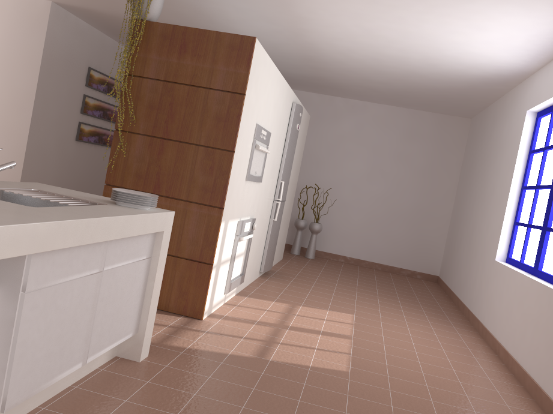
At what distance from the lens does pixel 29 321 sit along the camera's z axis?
5.84 ft

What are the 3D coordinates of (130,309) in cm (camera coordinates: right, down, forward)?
(-71, 50, 261)

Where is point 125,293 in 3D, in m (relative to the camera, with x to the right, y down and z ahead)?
(-0.71, 0.41, 2.51)

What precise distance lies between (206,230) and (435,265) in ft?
17.2

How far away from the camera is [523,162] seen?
4.98 metres

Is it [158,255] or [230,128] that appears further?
[230,128]

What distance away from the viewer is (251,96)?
3852 mm

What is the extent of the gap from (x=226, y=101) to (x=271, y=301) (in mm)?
1908

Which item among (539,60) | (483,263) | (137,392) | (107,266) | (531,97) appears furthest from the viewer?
(483,263)

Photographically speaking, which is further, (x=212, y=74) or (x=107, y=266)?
(x=212, y=74)

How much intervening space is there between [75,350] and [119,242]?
1.58 feet

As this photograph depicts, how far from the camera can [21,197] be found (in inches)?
92.0

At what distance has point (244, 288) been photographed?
5014mm

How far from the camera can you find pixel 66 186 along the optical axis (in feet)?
22.1

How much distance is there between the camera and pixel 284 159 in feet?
18.5

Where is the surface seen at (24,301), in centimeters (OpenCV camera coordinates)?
(-82, 31, 173)

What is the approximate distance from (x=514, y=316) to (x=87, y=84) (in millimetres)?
5508

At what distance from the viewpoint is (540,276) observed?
404cm

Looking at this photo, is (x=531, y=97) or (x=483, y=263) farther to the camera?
(x=483, y=263)

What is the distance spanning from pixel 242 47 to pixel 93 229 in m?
2.07

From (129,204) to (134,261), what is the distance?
0.28 meters

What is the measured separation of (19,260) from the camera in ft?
5.66

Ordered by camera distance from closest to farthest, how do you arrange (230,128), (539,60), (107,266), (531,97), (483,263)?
(107,266)
(230,128)
(539,60)
(531,97)
(483,263)
